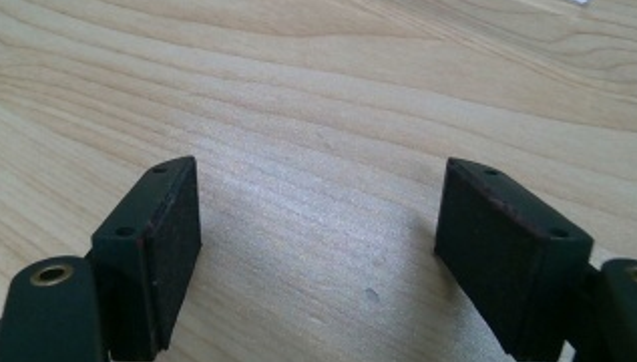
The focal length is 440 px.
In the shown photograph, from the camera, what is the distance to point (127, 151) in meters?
0.116

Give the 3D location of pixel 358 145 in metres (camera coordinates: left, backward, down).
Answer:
(-0.011, -0.122, -0.010)

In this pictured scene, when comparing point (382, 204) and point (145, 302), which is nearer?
point (145, 302)

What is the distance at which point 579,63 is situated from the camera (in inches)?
5.63

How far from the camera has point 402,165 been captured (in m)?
0.120

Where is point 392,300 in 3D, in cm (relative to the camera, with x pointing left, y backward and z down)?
(-1.7, -10.3, 2.8)

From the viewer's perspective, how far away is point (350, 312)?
0.331 ft

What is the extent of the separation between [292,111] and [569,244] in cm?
8.0

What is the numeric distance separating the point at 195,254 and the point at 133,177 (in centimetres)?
3.1

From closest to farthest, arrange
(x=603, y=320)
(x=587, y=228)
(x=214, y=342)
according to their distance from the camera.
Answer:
(x=603, y=320) < (x=214, y=342) < (x=587, y=228)

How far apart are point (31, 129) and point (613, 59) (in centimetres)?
17.8

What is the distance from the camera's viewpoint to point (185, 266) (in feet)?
0.266

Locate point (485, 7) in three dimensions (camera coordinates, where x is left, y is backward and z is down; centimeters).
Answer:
(-5.7, -15.3, -6.0)

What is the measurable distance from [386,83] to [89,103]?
0.089 metres

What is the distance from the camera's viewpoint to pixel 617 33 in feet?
0.494

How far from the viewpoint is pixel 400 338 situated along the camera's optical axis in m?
0.099

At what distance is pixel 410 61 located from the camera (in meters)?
0.139

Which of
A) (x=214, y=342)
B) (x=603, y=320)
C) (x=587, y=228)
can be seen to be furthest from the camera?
(x=587, y=228)

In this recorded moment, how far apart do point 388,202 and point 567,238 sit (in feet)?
0.167

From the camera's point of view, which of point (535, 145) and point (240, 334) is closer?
point (240, 334)

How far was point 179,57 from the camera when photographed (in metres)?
0.133

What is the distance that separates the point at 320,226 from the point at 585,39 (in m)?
0.111

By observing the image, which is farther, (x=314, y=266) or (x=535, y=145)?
(x=535, y=145)
